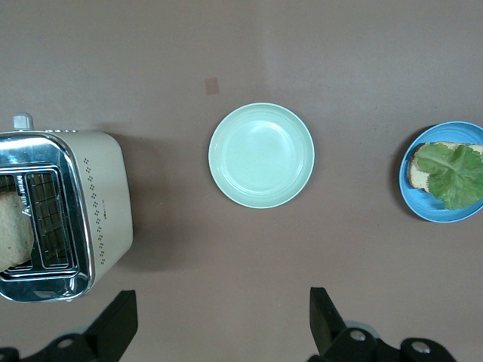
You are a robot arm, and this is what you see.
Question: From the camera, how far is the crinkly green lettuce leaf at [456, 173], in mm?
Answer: 541 mm.

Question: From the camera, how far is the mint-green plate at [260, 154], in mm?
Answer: 567 mm.

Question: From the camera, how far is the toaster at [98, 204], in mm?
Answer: 446 mm.

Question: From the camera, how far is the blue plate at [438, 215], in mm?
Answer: 585 mm.

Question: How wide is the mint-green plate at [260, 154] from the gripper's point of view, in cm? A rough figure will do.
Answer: 20 cm.

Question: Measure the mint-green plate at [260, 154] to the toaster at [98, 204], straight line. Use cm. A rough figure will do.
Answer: 30 cm.

